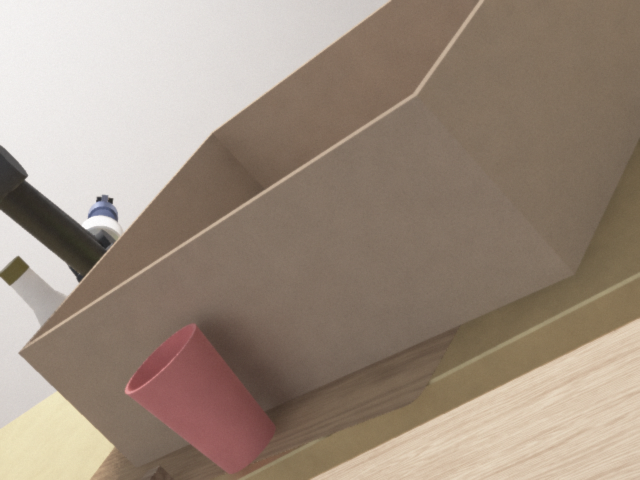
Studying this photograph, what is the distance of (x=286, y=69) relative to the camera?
16.489 feet

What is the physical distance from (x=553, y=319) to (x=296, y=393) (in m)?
0.323

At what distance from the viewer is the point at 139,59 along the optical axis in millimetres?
4762

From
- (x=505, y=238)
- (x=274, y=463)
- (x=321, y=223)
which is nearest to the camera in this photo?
(x=505, y=238)

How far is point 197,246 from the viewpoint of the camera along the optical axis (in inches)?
42.11

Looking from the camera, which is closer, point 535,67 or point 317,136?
point 535,67

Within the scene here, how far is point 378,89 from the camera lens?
4.582 ft

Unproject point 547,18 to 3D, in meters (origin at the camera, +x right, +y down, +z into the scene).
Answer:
(0.176, -0.171, 1.002)

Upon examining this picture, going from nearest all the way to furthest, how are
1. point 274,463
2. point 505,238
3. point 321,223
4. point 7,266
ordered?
point 505,238 < point 321,223 < point 274,463 < point 7,266

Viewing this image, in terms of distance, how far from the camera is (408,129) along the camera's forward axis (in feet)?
2.926

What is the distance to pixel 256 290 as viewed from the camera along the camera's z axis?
1072 millimetres

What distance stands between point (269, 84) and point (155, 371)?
3920mm

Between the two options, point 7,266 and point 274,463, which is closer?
point 274,463

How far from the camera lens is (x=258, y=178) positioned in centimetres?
156.5

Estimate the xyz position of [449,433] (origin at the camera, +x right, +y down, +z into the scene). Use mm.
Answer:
(309, 462, 3097)

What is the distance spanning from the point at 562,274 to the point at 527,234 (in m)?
0.039

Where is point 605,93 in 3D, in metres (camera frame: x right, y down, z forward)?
(0.223, -0.115, 1.015)

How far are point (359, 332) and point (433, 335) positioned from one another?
6.7 centimetres

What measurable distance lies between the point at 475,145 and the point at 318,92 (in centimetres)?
56.6

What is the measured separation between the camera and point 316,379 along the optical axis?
1111mm

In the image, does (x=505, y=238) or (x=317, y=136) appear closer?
(x=505, y=238)

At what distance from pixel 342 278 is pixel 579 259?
194mm

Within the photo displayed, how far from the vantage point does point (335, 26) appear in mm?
5149
